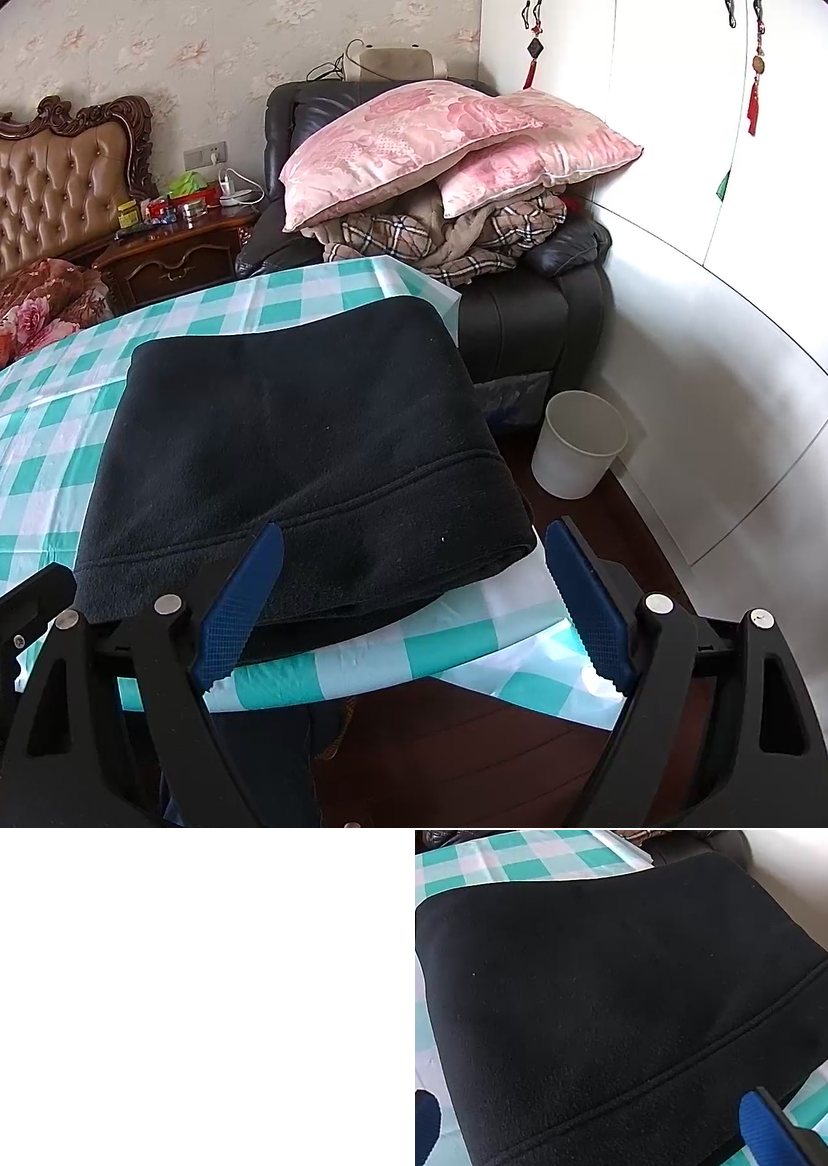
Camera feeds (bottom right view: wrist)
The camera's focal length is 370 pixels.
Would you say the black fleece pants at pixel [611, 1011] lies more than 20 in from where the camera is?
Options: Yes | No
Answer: No
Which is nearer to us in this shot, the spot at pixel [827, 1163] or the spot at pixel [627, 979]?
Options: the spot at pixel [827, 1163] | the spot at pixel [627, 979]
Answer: the spot at pixel [827, 1163]
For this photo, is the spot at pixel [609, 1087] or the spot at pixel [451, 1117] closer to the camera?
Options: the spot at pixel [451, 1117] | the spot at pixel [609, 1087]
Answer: the spot at pixel [609, 1087]
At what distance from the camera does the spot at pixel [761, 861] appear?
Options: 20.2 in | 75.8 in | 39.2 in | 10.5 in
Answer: 39.2 in
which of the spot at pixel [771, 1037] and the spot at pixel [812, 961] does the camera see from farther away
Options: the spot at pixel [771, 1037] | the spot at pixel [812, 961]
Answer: the spot at pixel [812, 961]
